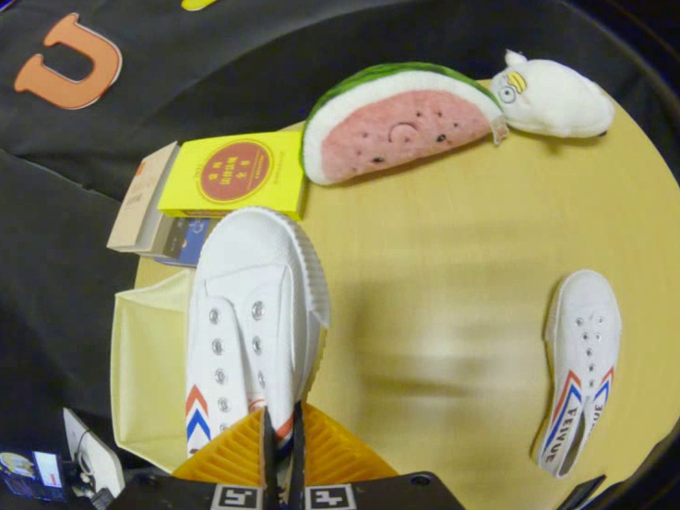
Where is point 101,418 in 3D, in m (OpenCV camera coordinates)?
(-0.863, 0.691, 0.659)

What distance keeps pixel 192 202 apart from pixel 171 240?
0.344ft

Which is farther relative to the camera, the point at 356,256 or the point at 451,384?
the point at 356,256

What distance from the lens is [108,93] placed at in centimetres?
42.8

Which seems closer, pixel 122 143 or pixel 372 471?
pixel 372 471

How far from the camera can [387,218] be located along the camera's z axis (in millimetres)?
402

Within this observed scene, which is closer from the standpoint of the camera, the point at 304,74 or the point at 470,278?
the point at 470,278

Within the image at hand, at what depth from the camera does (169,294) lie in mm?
347

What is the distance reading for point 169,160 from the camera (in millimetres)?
524

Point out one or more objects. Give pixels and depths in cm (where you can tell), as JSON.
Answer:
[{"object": "worktop", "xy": [448, 243], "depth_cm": 35.5}, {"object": "white shoe", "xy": [245, 326]}, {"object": "pale storage box", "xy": [149, 364], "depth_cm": 35.5}]

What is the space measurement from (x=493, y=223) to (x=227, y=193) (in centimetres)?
39.4

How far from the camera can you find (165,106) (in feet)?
1.712

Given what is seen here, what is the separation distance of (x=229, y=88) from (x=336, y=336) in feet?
1.967

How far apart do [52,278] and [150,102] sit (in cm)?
69.4

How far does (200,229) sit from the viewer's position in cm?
49.6

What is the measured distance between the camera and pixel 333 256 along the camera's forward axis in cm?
40.8

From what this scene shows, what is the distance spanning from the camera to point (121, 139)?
0.575m

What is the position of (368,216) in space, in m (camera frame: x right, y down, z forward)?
(0.041, -0.062, 0.414)
